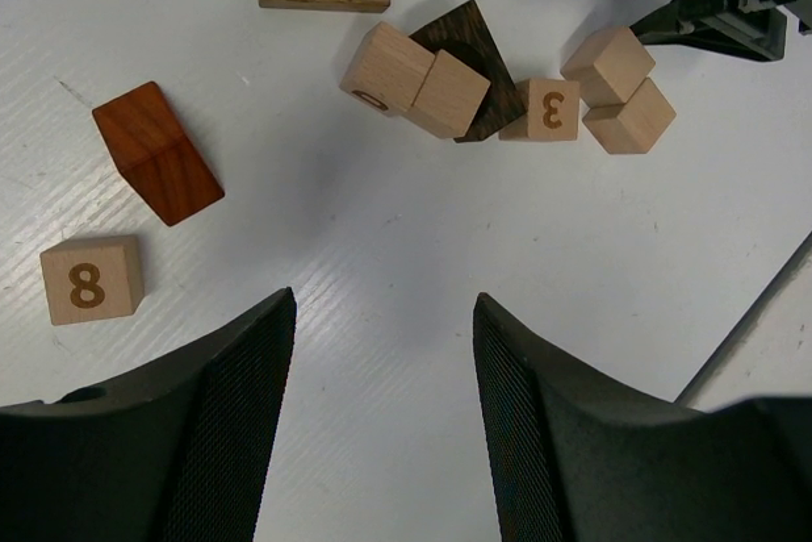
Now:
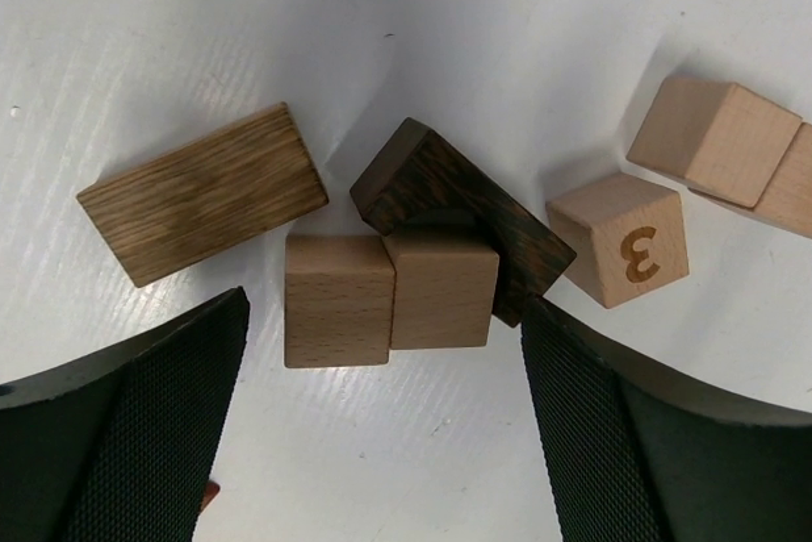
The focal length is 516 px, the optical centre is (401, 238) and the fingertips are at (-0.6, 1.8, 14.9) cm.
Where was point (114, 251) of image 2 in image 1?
out of view
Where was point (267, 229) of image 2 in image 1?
[352, 3]
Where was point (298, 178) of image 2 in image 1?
out of view
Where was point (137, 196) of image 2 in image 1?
out of view
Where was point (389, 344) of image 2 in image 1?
[415, 98]
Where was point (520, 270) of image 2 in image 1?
[495, 104]
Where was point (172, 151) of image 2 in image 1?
out of view
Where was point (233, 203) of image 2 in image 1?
out of view
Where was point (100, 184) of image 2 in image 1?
out of view
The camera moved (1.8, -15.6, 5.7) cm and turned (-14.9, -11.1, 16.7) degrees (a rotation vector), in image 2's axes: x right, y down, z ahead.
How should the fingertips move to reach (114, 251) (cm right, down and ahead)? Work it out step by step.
In image 1: out of view, so can't triangulate
Depth: about 13.8 cm
Right of the camera = (x - centre x) * depth / focal length = (114 - 401) * 13.8 / 516 = -7.7 cm
Down from the camera = (y - centre y) * depth / focal length = (251 - 238) * 13.8 / 516 = 0.3 cm
From the fingertips = (right, down, depth) - fingertips = (-7.7, 0.3, 13.8) - (-0.6, 1.8, 14.9) = (-7.1, -1.5, -1.1) cm
Between the fingers? no
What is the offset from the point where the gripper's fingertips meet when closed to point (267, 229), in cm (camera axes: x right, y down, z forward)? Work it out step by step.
In image 1: (352, 3)
Lens distortion: small
Without the rotation = (352, 3) rotated by (14.9, 11.1, -16.7) degrees = (354, -164)
Shift in y = -164 - 229 = -393 px
Pixels from centre = -164 - 238 = -402 px
Depth = (focal length * move down - pixels from centre * move ahead) / shift = (516 * (-15.6) - (-402) * 5.7) / (-393) = (-8049.6 - (-2291.4)) / (-393) = -5758.2 / (-393) = 14.7 cm
Right of the camera = (x - centre x) * depth / focal length = (267 - 401) * 14.7 / 516 = -3.8 cm
Down from the camera = (y - centre y) * depth / focal length = (229 - 238) * 14.7 / 516 = -0.3 cm
From the fingertips = (right, down, depth) - fingertips = (-3.8, -0.3, 14.7) - (-0.6, 1.8, 14.9) = (-3.2, -2.1, -0.2) cm
Between the fingers? maybe
